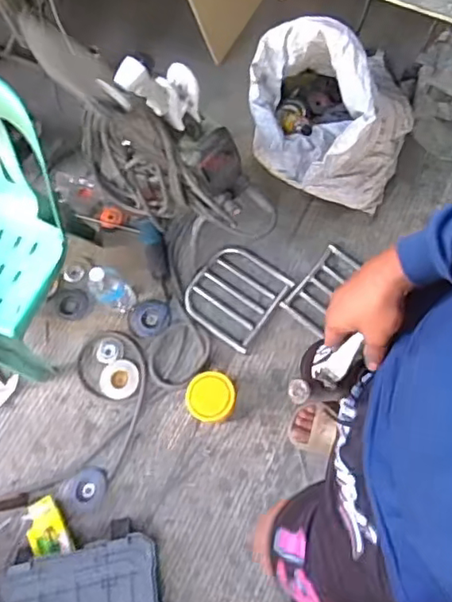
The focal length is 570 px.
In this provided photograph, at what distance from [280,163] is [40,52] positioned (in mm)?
754

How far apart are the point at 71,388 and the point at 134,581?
483 mm

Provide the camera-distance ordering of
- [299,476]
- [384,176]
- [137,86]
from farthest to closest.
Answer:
[384,176], [299,476], [137,86]

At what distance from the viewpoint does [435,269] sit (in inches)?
20.86

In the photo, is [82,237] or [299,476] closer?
[299,476]

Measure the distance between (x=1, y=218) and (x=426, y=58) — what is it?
1.30 meters

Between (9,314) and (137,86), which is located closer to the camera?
(137,86)

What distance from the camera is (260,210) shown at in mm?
1424

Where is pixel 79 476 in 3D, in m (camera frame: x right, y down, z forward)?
(-0.356, 0.423, 1.544)

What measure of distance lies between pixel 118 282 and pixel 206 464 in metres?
0.53

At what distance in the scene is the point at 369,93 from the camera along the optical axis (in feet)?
4.32

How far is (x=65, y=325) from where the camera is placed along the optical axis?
1659 millimetres

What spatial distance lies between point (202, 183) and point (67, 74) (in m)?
0.43

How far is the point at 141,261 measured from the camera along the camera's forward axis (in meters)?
1.65

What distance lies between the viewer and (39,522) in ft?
4.85

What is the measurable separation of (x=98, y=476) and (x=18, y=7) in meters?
1.25

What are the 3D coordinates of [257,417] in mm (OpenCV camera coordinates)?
(87, 290, 1533)

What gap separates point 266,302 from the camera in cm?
161.1

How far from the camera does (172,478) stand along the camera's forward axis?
60.11 inches

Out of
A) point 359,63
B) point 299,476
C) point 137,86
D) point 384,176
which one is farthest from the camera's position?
point 384,176

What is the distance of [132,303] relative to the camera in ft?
5.39

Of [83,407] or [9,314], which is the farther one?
[83,407]

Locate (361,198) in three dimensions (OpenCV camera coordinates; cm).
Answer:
(40.1, -30.3, 162.7)
